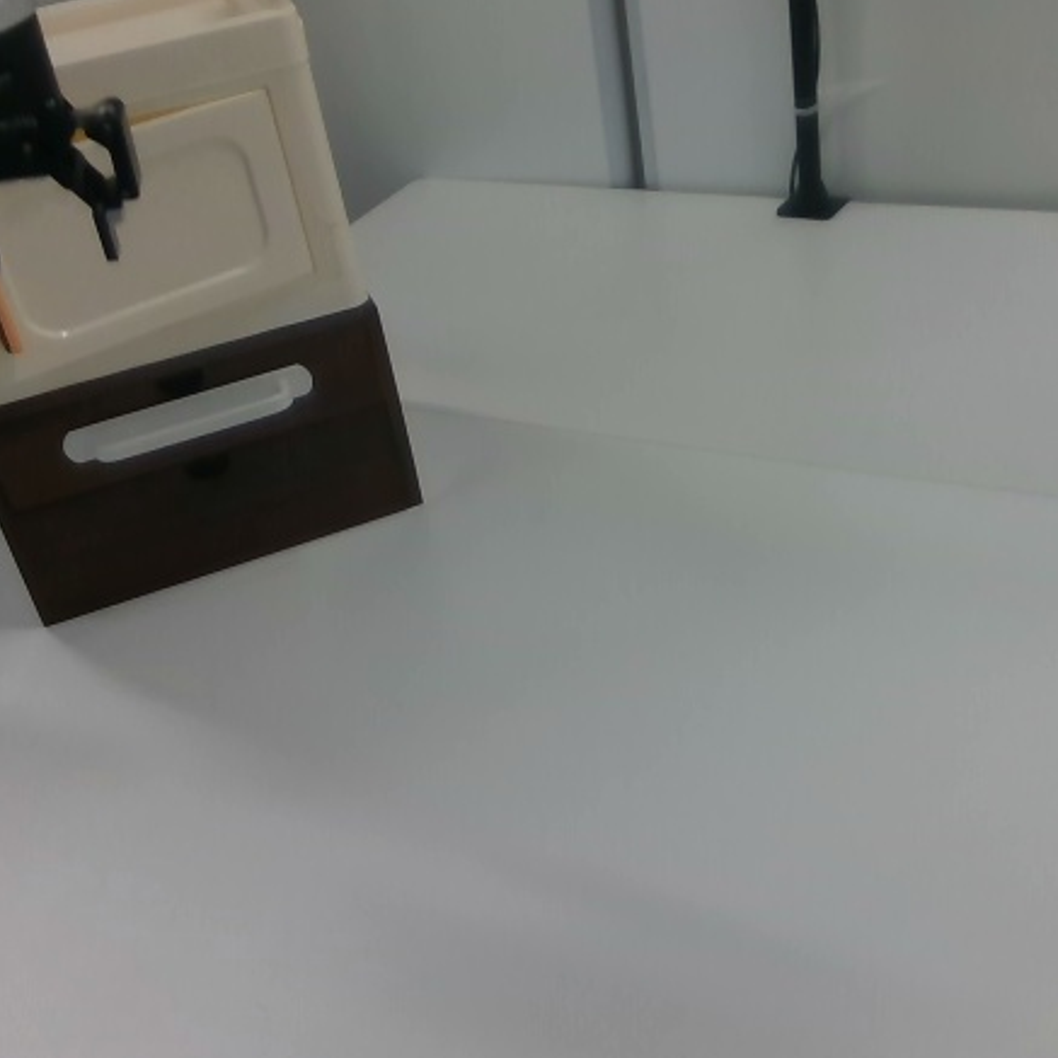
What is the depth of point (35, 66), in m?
0.88
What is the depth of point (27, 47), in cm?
86.9
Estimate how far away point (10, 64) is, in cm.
86.3
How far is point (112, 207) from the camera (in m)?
0.96
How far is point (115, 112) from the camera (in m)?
0.92
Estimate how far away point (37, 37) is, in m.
0.88
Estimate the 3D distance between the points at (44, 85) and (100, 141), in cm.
4.7
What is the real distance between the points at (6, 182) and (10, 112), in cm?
6.8
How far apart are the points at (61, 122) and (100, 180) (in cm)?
5.6
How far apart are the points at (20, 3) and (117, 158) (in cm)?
11.3
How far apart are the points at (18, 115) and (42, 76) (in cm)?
2.8
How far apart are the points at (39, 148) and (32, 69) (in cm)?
5.3
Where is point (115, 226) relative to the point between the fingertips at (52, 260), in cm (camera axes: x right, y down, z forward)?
4.8, -2.0, -1.6
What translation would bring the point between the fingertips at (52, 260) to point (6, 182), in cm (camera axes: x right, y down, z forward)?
-1.0, -4.0, -5.3
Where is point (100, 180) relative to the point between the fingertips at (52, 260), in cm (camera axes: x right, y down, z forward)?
4.1, -4.8, -2.5
